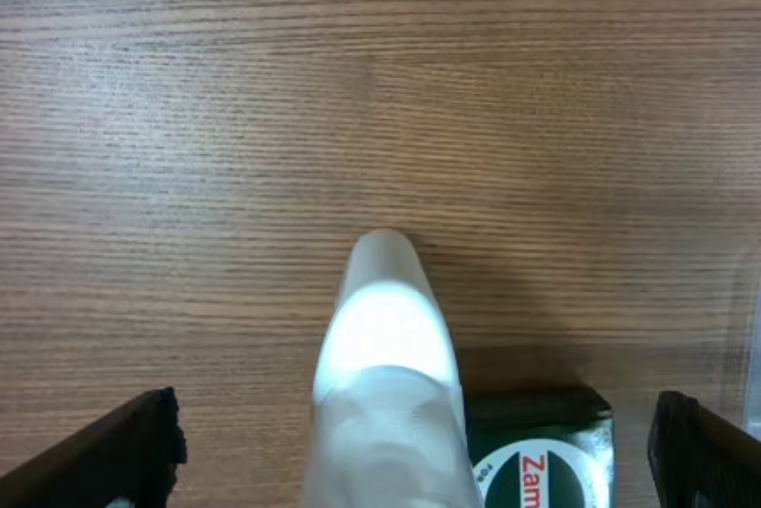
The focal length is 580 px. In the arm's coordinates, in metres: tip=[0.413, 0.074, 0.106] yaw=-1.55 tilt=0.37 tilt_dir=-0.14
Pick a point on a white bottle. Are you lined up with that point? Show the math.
White bottle: at (388, 482)
Going straight down, the gripper lands at: (414, 418)
Offset right in the image: about -0.005 m
Offset up in the image: about -0.005 m
Image right, in the arm's axes = (cos(yaw), sin(yaw)) = (cos(-1.55), sin(-1.55)) = (0.021, -1.000)
Image up, in the arm's axes = (-sin(yaw), cos(yaw)) = (1.000, 0.021)
Move = offset right * image right + offset up * image up = -0.005 * (0.021, -1.000) + (-0.005) * (1.000, 0.021) = (-0.005, 0.005) m
Goal = tip + move = (0.413, 0.074) + (-0.005, 0.005) = (0.408, 0.079) m
Length of the move = sqrt((-0.005)^2 + 0.005^2) = 0.007 m
Lined up (within 0.02 m)? 0.007 < 0.02, so yes
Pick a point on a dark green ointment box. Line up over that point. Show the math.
Dark green ointment box: at (542, 432)
Going straight down, the gripper lands at: (414, 418)
Offset right in the image: about 0.049 m
Offset up in the image: about -0.049 m
Image right, in the arm's axes = (cos(yaw), sin(yaw)) = (cos(-1.55), sin(-1.55)) = (0.021, -1.000)
Image up, in the arm's axes = (-sin(yaw), cos(yaw)) = (1.000, 0.021)
Move = offset right * image right + offset up * image up = 0.049 * (0.021, -1.000) + (-0.049) * (1.000, 0.021) = (-0.048, -0.050) m
Goal = tip + move = (0.413, 0.074) + (-0.048, -0.050) = (0.365, 0.024) m
Length of the move = sqrt((-0.048)^2 + (-0.050)^2) = 0.069 m
Lined up already (within 0.02 m)? 0.069 >= 0.02, so no
